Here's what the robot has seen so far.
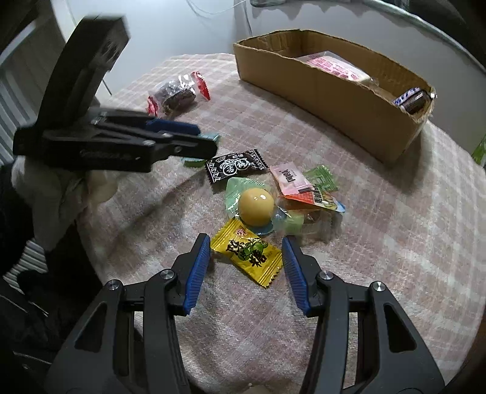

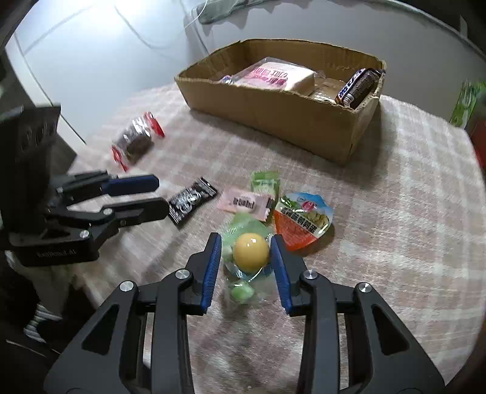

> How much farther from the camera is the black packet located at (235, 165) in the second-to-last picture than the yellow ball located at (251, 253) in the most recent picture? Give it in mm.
43 millimeters
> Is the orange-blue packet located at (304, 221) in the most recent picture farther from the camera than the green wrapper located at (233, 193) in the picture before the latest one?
no
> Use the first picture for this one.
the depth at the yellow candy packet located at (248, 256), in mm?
about 116 millimeters
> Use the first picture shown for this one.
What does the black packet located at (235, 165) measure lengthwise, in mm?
about 50 millimeters
